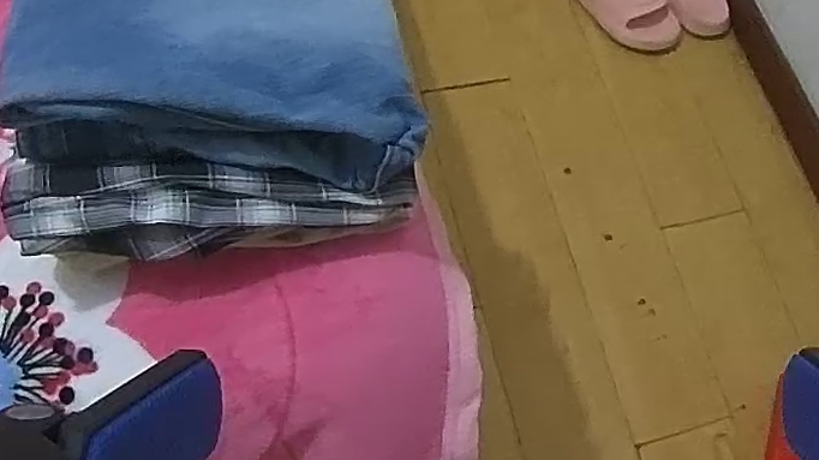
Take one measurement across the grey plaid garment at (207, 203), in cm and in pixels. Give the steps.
Physical span ≈ 5.1 cm
Edge pixels: (207, 252), (208, 162)
Apparent span = √((208 − 207)² + (252 − 162)²) = 90 px
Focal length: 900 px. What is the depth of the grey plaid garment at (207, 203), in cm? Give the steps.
Distance from the camera = focal length × physical span / apparent span = 900 × 5.1 / 90 = 51.0 cm
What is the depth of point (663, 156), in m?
1.229
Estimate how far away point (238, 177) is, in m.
0.493
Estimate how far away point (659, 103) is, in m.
1.273
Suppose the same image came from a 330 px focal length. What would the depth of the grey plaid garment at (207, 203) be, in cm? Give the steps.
Distance from the camera = focal length × physical span / apparent span = 330 × 5.1 / 90 = 18.7 cm
